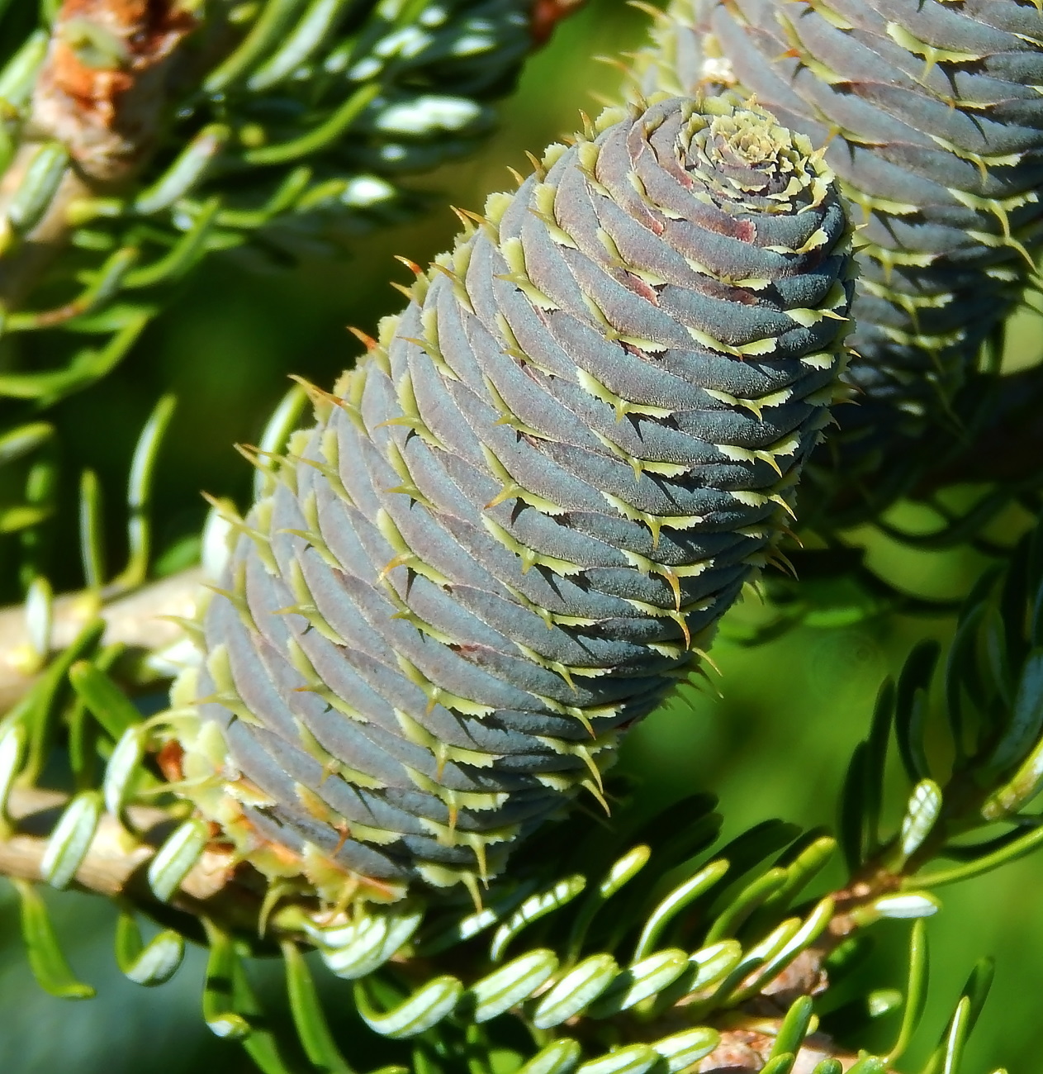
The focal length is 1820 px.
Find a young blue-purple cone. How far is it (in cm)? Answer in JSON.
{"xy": [523, 504], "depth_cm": 10.9}
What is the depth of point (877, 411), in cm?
13.7
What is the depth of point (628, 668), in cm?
11.4
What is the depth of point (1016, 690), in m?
0.130
